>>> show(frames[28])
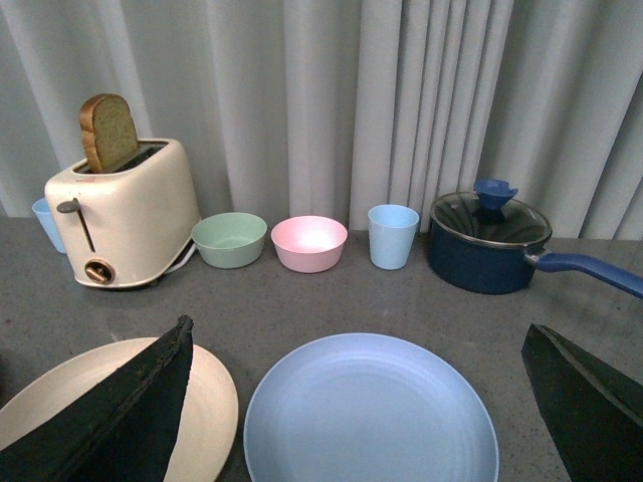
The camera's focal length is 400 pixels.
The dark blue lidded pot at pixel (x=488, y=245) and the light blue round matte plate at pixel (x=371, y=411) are 27 cm apart.
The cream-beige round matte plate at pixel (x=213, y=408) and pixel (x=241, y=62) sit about 48 cm from each other.
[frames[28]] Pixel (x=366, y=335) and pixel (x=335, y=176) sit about 33 cm from each other.
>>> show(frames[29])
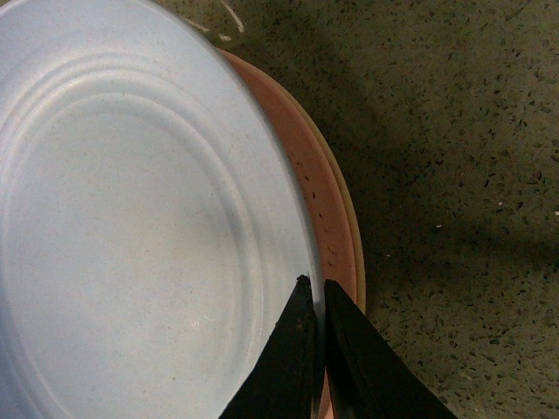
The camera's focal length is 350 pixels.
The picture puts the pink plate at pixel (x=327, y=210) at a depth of 13 cm.
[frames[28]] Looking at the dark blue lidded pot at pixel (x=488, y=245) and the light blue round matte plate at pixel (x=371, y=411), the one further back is the dark blue lidded pot.
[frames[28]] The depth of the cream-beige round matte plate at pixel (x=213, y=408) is 39 cm.
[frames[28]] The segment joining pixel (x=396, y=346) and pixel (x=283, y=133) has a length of 40 cm.
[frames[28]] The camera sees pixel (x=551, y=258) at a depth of 51 cm.
